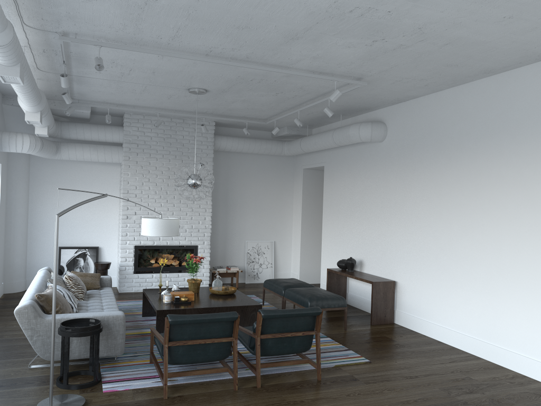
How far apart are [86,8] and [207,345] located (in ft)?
9.99

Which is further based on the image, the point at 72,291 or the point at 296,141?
the point at 296,141

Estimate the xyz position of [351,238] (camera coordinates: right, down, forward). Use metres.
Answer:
(1.39, 0.61, 8.02)

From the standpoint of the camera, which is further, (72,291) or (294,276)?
(294,276)

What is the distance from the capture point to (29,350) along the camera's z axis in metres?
5.09

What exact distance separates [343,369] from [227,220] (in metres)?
5.33

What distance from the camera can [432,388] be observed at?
172 inches

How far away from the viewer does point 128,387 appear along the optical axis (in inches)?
163

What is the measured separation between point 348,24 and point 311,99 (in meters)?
2.86

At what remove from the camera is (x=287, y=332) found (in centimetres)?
447

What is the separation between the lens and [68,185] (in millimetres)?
8586

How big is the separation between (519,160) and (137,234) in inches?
245

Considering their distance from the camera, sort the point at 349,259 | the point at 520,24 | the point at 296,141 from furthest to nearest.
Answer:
1. the point at 296,141
2. the point at 349,259
3. the point at 520,24

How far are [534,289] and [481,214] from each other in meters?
1.03

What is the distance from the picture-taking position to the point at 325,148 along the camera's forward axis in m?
8.38

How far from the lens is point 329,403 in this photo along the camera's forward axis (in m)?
3.97

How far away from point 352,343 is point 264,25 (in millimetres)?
3804

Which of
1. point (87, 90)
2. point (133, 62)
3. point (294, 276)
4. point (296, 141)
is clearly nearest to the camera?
point (133, 62)

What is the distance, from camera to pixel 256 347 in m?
4.32

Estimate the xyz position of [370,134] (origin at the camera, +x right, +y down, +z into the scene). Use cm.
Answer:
(152, -104, 715)

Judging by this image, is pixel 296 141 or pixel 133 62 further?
pixel 296 141

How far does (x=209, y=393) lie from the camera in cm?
411

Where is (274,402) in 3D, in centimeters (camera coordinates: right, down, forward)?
(3, 169, 397)
